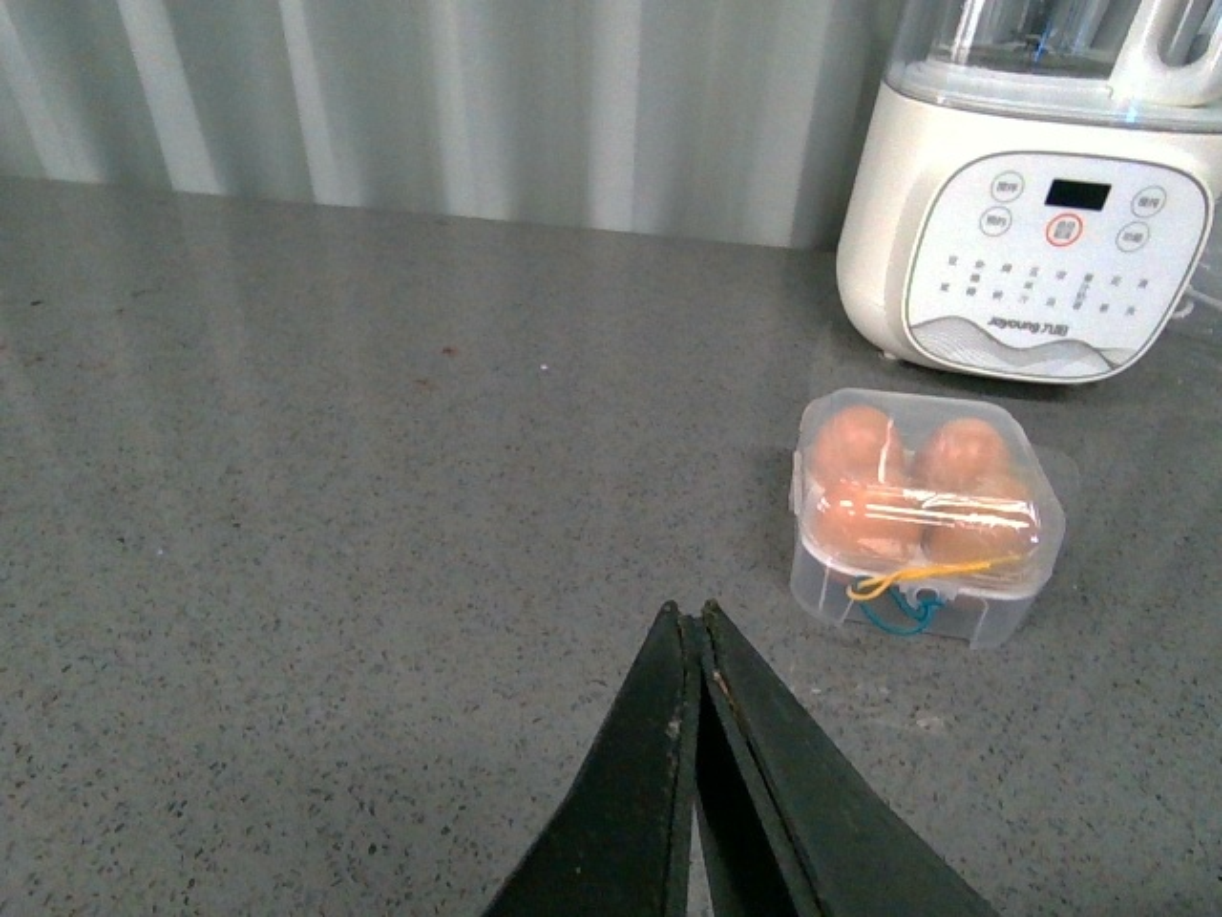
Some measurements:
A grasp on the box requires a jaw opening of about 103 mm.
